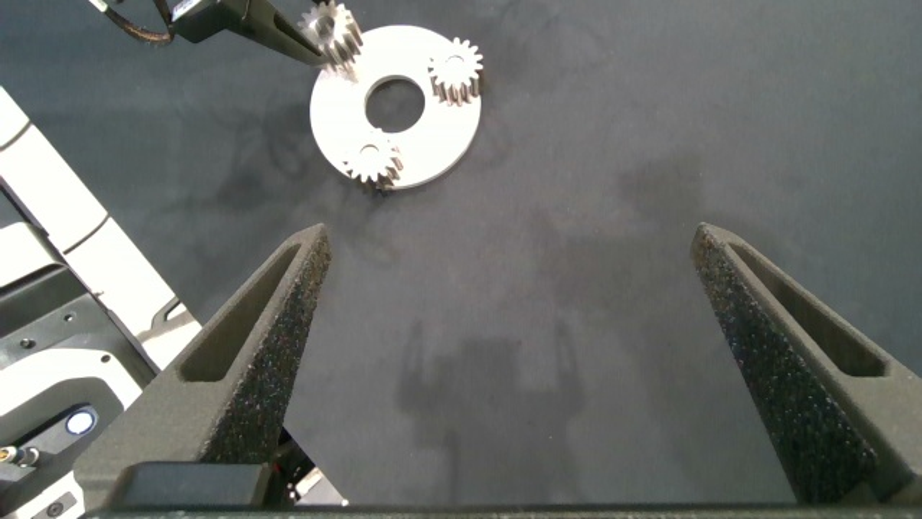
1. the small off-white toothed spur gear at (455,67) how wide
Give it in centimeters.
The small off-white toothed spur gear at (455,67): about 3.8 cm.
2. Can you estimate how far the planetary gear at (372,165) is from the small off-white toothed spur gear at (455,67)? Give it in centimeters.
The distance is about 10.0 cm.
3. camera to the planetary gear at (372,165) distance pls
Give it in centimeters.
The camera is 33.8 cm from the planetary gear at (372,165).
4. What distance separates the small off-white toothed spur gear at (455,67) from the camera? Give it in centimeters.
Depth: 35.6 cm.
